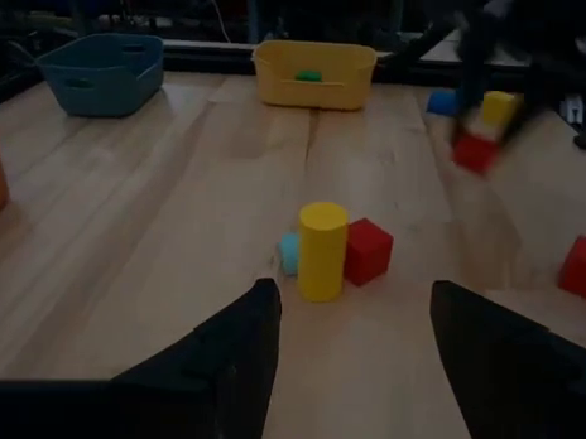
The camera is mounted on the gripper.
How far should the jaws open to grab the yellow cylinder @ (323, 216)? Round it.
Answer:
1in
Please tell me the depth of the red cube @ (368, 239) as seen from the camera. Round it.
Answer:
11in
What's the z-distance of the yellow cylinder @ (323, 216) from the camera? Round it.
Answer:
9in
